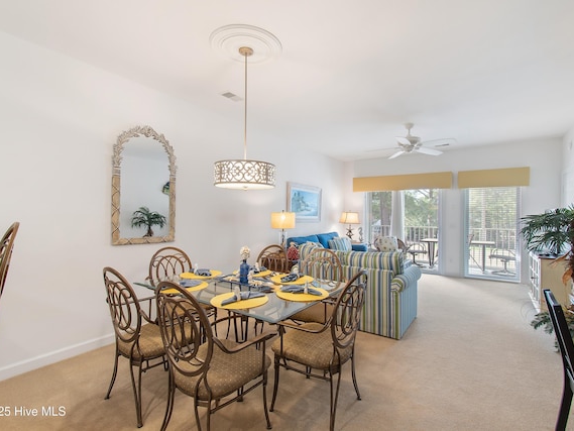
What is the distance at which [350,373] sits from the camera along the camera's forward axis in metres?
2.46

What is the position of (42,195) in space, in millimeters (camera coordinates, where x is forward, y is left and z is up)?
(2626, 2115, 174)

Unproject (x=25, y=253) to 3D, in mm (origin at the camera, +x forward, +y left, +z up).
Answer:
(2540, 2186, -322)

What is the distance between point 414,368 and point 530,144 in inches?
209

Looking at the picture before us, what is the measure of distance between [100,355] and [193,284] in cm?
124

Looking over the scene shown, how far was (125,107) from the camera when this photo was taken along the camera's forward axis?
315 cm

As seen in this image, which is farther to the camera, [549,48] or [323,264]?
[323,264]

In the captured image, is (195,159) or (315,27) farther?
(195,159)

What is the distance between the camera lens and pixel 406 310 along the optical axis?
3.31 metres

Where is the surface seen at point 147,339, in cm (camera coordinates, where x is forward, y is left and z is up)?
(208, 97, -87)

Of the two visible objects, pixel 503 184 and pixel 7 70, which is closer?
pixel 7 70

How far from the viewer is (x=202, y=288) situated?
2.47 metres

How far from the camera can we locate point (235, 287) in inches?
99.8

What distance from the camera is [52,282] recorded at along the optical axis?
8.81ft

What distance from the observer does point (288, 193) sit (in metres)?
5.51

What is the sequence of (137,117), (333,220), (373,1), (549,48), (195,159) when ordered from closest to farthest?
1. (373,1)
2. (549,48)
3. (137,117)
4. (195,159)
5. (333,220)

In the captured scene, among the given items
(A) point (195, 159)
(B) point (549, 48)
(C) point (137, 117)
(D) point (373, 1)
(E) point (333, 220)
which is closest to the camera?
(D) point (373, 1)

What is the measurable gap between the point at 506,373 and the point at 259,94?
145 inches

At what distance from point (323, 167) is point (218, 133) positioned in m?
3.17

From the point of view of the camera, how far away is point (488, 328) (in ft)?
11.3

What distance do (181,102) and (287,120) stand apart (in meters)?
1.50

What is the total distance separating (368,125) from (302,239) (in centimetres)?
220

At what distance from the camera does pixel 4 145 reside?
2.44 metres
